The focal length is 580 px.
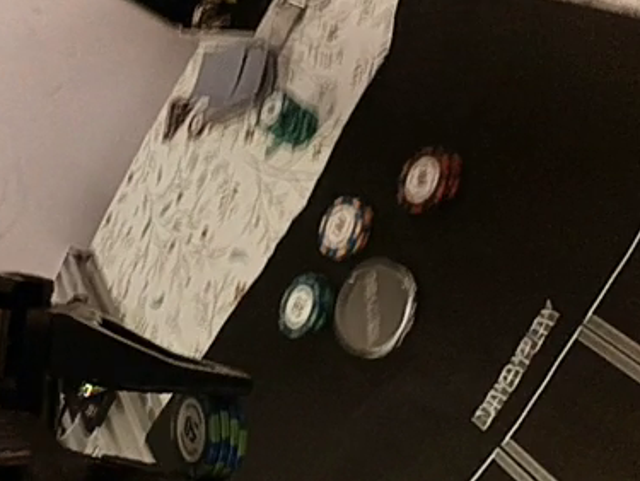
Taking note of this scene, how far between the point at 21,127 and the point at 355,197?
524 millimetres

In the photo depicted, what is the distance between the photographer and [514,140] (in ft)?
1.098

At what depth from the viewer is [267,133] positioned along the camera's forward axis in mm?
532

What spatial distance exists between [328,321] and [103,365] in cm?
23.3

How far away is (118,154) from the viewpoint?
793 mm

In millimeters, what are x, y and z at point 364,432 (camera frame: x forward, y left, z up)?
(346, -28, -118)

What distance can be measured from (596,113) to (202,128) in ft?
1.444

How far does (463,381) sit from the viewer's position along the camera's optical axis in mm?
311

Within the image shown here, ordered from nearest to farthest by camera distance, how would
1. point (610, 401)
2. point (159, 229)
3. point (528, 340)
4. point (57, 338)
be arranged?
point (57, 338), point (610, 401), point (528, 340), point (159, 229)

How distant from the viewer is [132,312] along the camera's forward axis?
61.1cm

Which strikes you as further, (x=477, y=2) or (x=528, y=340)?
(x=477, y=2)

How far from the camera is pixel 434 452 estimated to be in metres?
0.308

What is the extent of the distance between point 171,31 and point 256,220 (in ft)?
1.310

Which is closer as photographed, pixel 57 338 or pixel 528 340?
pixel 57 338

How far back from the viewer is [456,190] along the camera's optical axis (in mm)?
356

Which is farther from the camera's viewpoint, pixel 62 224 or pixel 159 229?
pixel 62 224

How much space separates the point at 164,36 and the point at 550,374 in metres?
0.672

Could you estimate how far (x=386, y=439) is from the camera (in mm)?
333

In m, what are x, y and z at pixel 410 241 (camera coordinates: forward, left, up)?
(0.370, -0.058, 0.000)

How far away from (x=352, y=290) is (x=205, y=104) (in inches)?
12.10

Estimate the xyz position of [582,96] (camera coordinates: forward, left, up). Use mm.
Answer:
(303, -150, 83)

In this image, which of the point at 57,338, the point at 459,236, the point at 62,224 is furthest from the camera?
the point at 62,224

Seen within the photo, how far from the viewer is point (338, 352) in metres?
0.381
